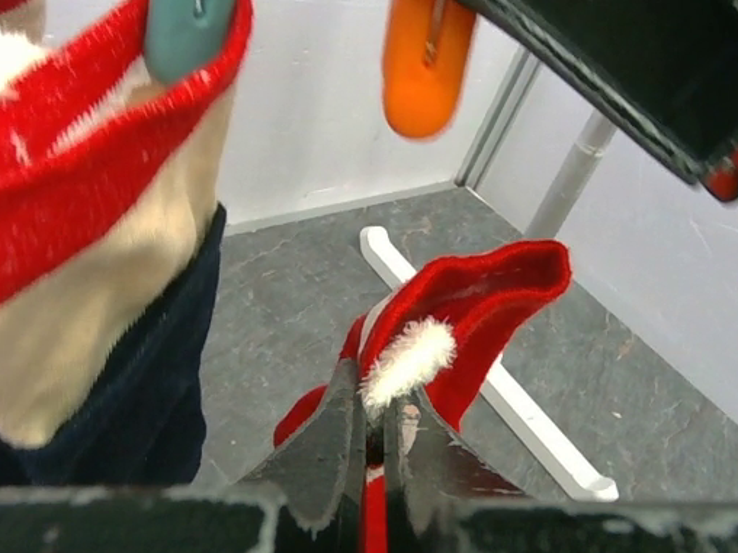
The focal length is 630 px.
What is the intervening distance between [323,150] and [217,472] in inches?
15.31

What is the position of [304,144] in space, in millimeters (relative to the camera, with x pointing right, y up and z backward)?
(-70, 144, -693)

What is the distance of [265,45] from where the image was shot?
57.5 cm

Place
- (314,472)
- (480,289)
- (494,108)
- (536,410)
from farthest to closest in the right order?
1. (494,108)
2. (536,410)
3. (480,289)
4. (314,472)

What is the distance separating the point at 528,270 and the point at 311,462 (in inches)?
2.83

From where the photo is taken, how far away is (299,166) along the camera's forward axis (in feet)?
2.325

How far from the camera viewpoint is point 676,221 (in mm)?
744

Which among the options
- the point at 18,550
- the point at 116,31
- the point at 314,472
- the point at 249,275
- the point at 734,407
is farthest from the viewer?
the point at 734,407

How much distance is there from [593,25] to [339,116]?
0.616 metres

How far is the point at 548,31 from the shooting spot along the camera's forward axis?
102mm

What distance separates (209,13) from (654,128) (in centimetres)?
8.0

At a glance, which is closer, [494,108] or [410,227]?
[410,227]

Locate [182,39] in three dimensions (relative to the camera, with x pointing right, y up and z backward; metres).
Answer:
(-0.033, 0.042, -0.114)

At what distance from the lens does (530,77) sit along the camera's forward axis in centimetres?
83.8

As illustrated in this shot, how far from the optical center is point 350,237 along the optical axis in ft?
2.392

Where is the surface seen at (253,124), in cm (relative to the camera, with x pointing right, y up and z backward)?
(-11.3, 15.0, -62.6)

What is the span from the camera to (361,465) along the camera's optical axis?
8.7 centimetres

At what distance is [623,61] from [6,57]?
0.313ft

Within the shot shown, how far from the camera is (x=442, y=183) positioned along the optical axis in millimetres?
917

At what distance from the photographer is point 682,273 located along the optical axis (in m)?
0.752

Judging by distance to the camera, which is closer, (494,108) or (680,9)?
(680,9)

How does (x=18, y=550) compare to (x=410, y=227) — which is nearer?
(x=18, y=550)

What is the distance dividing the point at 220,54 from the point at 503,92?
79.6 cm
